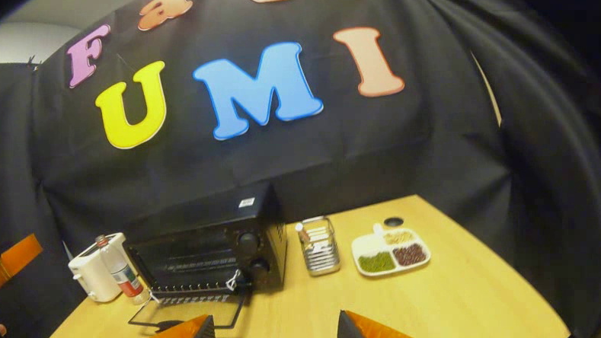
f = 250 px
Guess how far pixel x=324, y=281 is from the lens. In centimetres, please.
43.1 cm
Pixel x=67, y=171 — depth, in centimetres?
64.9 cm
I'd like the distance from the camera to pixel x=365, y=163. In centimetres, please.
69.3 cm
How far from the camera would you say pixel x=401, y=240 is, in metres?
0.497 m
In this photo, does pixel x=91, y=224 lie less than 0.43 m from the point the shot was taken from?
no
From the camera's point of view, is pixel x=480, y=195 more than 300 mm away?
yes
